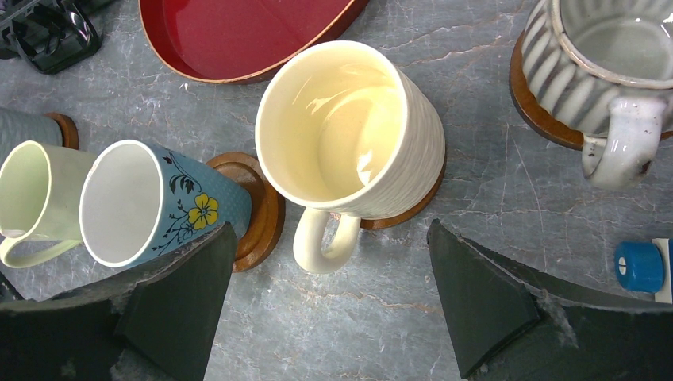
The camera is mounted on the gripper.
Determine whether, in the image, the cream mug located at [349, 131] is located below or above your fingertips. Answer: above
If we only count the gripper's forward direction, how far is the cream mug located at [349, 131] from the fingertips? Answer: 4.6 inches
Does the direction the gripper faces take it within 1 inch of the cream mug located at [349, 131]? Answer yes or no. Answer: no
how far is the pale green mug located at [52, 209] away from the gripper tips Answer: 10.4 inches
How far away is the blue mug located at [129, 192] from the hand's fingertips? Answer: 7.1 inches
